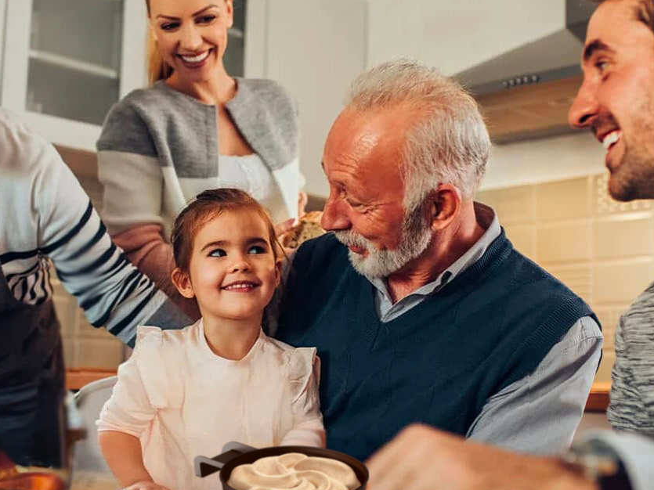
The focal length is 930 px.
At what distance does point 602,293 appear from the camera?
1090mm

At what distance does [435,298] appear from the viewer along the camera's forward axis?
1.10 meters

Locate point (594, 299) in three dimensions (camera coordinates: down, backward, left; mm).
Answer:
(63, -1094, -308)

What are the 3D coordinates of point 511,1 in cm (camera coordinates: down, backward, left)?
(-31, -121, -24)

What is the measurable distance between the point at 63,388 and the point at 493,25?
0.71m

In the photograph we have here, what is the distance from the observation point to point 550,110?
3.66 feet

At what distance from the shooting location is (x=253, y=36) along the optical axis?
4.14ft

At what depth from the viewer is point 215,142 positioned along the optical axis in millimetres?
1187

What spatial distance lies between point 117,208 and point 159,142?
0.33ft

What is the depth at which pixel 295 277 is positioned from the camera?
1137 mm

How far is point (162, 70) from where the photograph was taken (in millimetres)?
1204

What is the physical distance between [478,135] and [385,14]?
244 mm

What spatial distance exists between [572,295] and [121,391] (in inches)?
21.3

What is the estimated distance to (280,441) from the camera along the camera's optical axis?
107 centimetres

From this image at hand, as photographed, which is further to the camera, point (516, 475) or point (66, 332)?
point (66, 332)

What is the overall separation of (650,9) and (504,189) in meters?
0.28

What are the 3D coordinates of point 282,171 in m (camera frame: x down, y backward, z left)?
(-0.09, -1.18, 0.06)

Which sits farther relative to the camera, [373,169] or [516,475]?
[373,169]

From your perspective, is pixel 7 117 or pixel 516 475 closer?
pixel 516 475

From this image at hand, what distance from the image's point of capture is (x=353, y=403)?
1087 millimetres

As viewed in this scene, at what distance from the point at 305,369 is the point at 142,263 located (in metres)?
0.25
